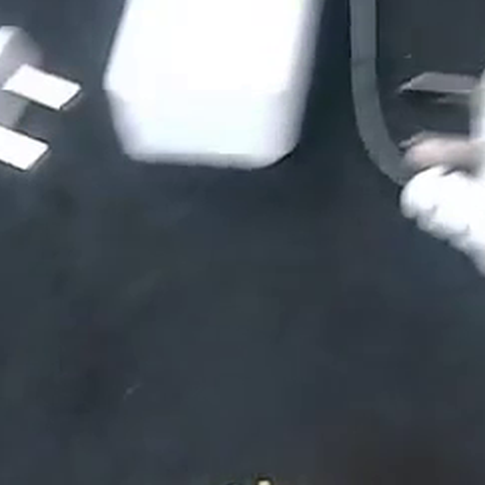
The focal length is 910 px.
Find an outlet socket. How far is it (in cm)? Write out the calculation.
Location: (220, 22)
Edges: (121, 20), (316, 36)
Apparent span = sqrt((316 - 121)**2 + (36 - 20)**2) = 196 px
True span ~ 3.4 cm
Distance = focal length * true span / apparent span = 910 * 3.4 / 196 = 15.8 cm
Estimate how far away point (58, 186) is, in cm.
17.1
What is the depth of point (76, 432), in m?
0.159
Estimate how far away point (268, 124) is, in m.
0.155
